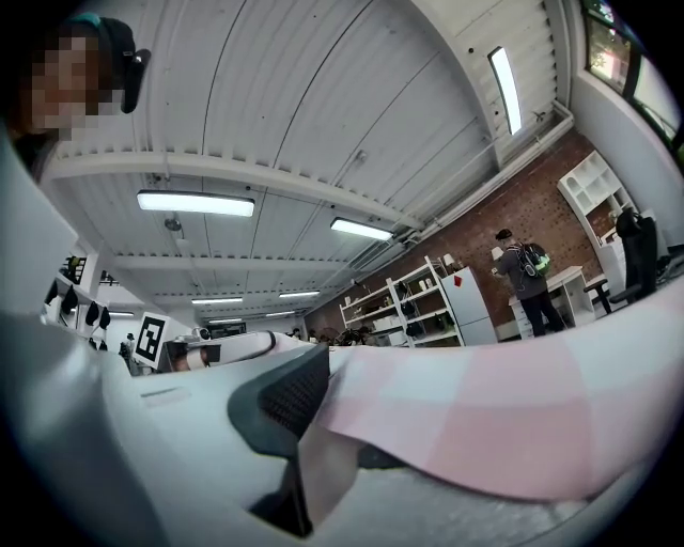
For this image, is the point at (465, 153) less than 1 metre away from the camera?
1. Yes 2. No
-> 2
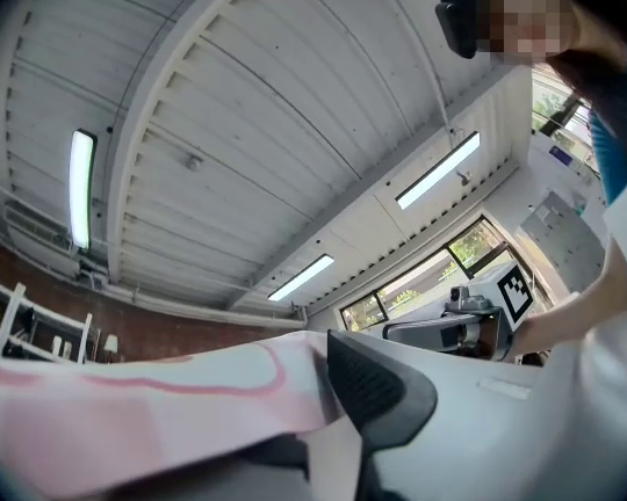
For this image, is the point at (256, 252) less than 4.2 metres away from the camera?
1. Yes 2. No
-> 1
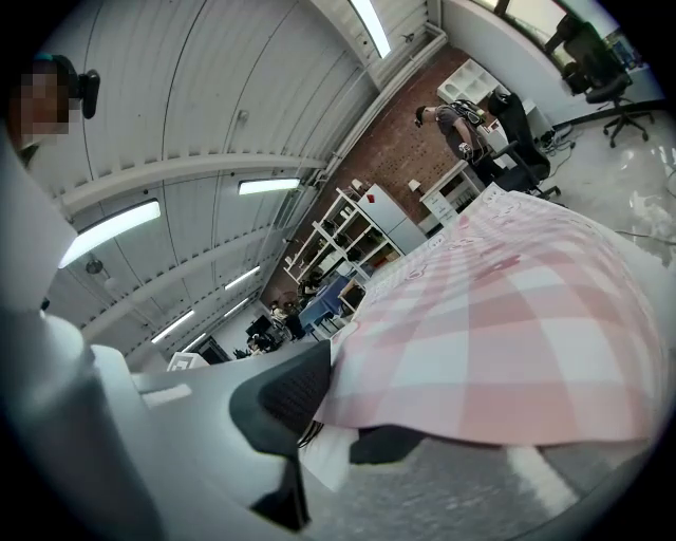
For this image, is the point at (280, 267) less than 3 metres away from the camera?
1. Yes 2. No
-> 2
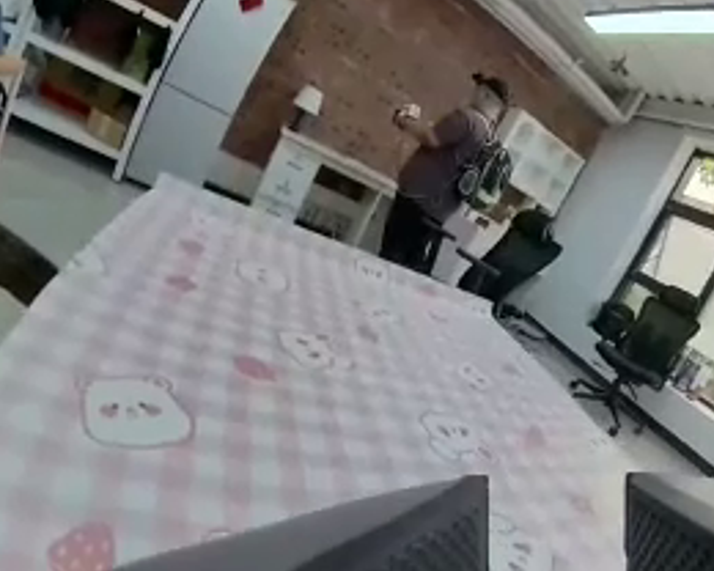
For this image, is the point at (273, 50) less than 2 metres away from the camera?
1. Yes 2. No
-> 2
